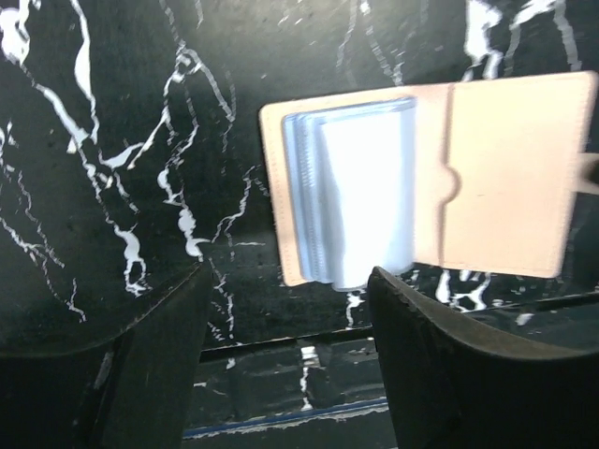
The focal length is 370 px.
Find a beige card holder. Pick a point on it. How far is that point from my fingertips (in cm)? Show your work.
Where the fingertips would meet: pixel (288, 273), depth ≈ 14.9 cm
Beige card holder: pixel (502, 166), depth ≈ 18.4 cm
Ahead = object depth − fingertip depth = 18.4 − 14.9 = 3.5 cm
Right of the fingertips ≈ 10.8 cm
Down from the fingertips ≈ -5.0 cm
Total distance = √(ahead² + right² + down²) = √(3.5² + 10.8² + (-5.0)²) = 12.4 cm
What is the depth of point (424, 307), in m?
0.10
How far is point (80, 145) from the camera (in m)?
0.18
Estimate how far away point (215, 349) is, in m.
0.24
